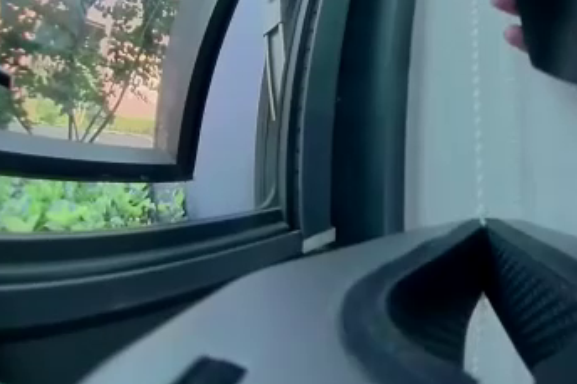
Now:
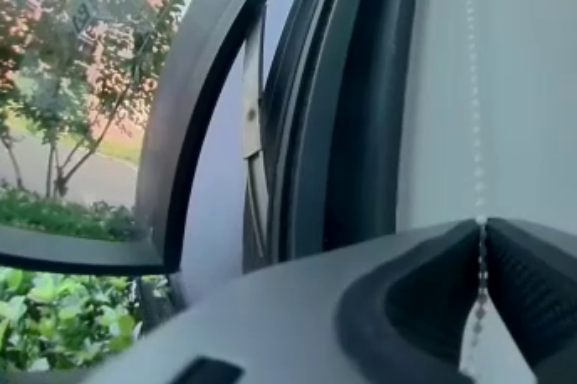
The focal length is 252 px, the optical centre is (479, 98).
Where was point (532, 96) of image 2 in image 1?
out of view
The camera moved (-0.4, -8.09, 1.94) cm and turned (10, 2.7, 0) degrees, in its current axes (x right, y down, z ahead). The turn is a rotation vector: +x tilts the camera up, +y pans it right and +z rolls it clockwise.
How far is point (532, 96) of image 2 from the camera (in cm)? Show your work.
Match in image 1: out of view, so can't triangulate
Estimated depth ≈ 22.4 cm
